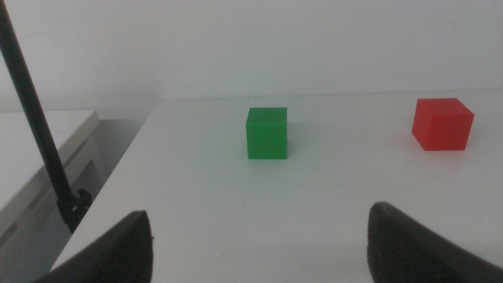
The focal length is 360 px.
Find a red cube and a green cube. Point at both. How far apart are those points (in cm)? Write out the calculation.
Red cube: pixel (444, 117), depth ≈ 44.8 cm
Green cube: pixel (266, 122), depth ≈ 45.5 cm
Difference in the image plane ≈ 22.3 cm
Depth difference = 45.5 - 44.8 = 0.7 cm
Straight-line distance = sqrt(difference in the image plane^2 + depth difference^2) = sqrt(22.3^2 + 0.7^2) = 22.3 cm
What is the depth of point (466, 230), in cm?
33.3
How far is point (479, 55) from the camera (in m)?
0.591
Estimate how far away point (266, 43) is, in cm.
60.6
